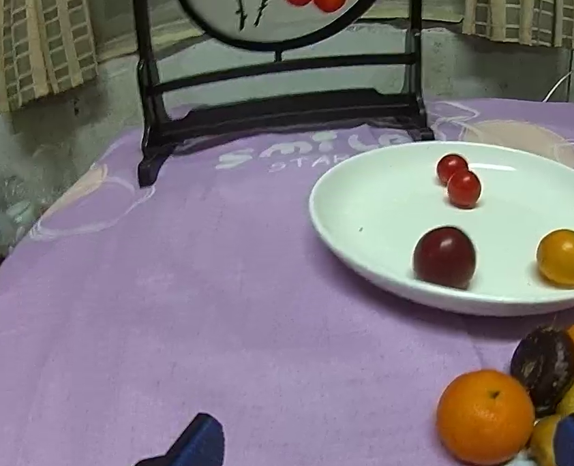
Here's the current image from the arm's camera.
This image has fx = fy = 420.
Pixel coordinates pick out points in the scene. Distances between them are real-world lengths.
The distance separating point column 538, row 340 and point column 131, row 165 is roughly 50.3 cm.
Weighing point column 358, row 375 against point column 131, row 165 for camera distance, the nearer is point column 358, row 375.
From the viewpoint of this photo, point column 371, row 430 is 17.4 cm away.
